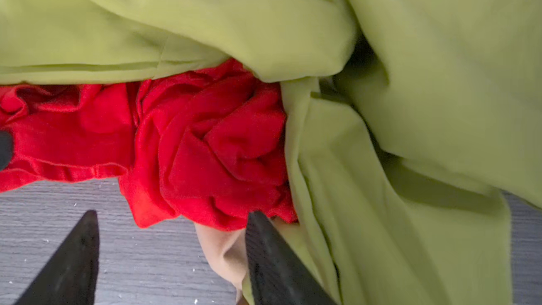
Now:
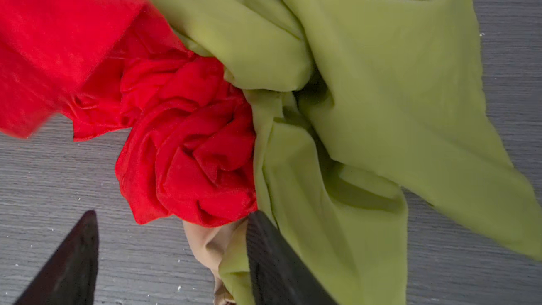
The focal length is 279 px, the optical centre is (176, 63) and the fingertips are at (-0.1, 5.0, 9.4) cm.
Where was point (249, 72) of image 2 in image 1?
[274, 62]
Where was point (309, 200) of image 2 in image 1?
[367, 197]
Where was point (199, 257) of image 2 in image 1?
[215, 266]
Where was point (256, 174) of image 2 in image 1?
[290, 163]
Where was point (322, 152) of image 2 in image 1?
[374, 140]
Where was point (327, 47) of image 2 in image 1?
[374, 2]
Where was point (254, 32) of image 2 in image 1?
[273, 7]
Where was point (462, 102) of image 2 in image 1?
[541, 59]
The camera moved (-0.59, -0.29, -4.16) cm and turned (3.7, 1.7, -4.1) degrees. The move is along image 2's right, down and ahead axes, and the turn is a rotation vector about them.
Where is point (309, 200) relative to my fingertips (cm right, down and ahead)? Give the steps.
Match in image 1: (367, 197)
Lens distortion: small
Corrected for the turn = (367, 197) rotated by (-3.7, -1.7, 4.1) degrees = (351, 230)
Shift in x = 351 - 309 = 42 px
Pixels from centre = 351 - 176 = 175 px
Depth = (focal length * move right - pixels from centre * move ahead) / shift = (279 * (-0.59) - 175 * (-4.16)) / 42 = (-164.61 - (-728)) / 42 = 563.39 / 42 = 13.4 cm
Right of the camera: about 6.5 cm
Down from the camera: about 6.2 cm
Offset = (right, down, depth) - fingertips = (6.5, 6.2, 13.4) - (-0.1, 5.0, 9.4) = (6.6, 1.2, 4.0) cm
Is that point where the fingertips would close? no
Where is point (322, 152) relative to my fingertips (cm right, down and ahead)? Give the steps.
Match in image 1: (374, 140)
Lens distortion: small
Corrected for the turn = (374, 140) rotated by (-3.7, -1.7, 4.1) degrees = (359, 172)
Shift in x = 359 - 322 = 37 px
Pixels from centre = 359 - 176 = 183 px
Depth = (focal length * move right - pixels from centre * move ahead) / shift = (279 * (-0.59) - 183 * (-4.16)) / 37 = (-164.61 - (-761.28)) / 37 = 596.67 / 37 = 16.1 cm
Right of the camera: about 8.5 cm
Down from the camera: about 4.8 cm
Offset = (right, down, depth) - fingertips = (8.5, 4.8, 16.1) - (-0.1, 5.0, 9.4) = (8.6, -0.2, 6.7) cm
Is that point where the fingertips would close? no
